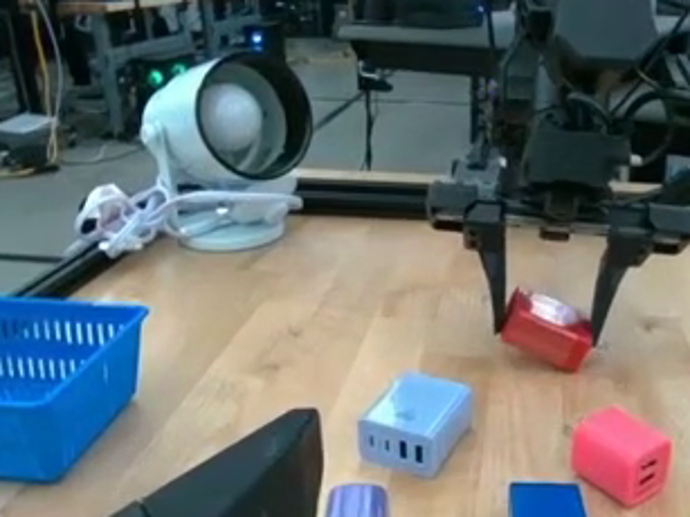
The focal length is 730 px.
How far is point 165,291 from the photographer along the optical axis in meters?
0.62

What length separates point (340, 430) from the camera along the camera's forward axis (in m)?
0.43

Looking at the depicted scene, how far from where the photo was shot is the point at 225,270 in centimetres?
66.1

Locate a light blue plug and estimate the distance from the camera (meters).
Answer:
[419, 425], 0.380 meters

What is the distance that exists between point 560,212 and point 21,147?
3854mm

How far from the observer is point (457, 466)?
387 mm

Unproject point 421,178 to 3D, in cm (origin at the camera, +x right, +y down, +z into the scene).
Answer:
(9.1, -9.2, 84.9)

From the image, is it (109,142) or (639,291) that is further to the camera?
(109,142)

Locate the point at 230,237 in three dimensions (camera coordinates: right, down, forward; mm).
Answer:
(-104, -19, 709)

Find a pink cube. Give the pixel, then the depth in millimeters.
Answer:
(625,457), 338 millimeters

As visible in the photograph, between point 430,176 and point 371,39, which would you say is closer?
point 430,176

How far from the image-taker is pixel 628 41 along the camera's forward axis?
42.0cm

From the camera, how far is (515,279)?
61.7 centimetres

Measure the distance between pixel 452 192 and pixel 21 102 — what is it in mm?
4215

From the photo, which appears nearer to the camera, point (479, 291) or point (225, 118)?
point (479, 291)

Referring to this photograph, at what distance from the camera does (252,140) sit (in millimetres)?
671

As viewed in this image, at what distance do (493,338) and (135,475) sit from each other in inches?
10.02

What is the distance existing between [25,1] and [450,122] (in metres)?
2.19

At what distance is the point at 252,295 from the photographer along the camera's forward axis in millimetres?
612
